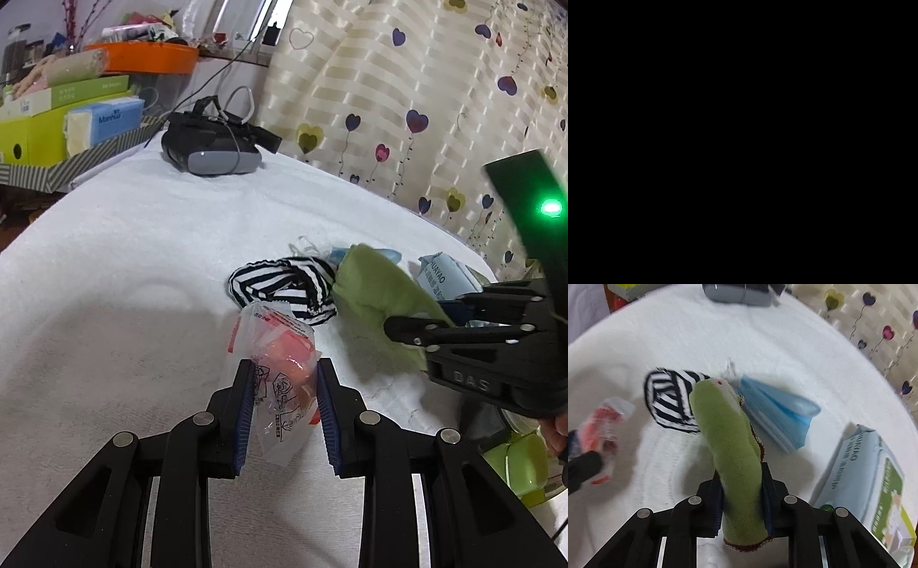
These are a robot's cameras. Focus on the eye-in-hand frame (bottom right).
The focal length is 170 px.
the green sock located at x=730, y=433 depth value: 9.5 cm
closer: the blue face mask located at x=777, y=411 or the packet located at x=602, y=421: the packet
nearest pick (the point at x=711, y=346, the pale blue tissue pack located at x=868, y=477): the pale blue tissue pack located at x=868, y=477
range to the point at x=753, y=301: 25.2 cm
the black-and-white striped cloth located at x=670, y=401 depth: 14.1 cm
